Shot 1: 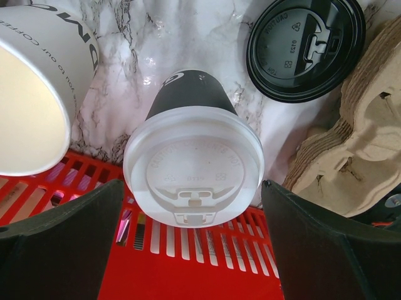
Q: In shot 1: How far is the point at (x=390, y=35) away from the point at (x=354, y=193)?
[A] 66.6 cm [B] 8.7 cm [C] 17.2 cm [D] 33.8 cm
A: [C]
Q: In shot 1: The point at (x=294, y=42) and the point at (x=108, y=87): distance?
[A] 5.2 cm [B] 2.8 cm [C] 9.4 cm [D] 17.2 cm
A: [D]
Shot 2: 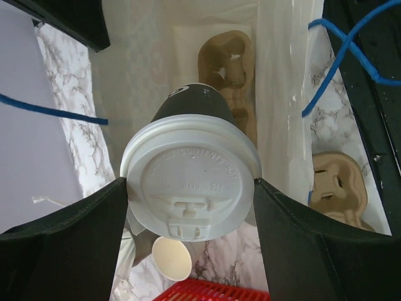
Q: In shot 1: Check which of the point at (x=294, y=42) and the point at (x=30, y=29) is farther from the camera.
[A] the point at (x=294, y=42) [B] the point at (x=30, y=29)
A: [A]
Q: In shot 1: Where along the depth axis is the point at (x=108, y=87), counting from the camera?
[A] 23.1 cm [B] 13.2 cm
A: [A]
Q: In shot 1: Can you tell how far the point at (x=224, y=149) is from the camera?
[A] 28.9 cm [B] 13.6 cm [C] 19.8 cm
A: [B]
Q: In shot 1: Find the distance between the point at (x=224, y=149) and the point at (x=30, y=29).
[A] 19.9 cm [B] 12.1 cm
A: [B]
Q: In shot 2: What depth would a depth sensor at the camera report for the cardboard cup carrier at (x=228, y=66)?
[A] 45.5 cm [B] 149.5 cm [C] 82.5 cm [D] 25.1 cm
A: [A]
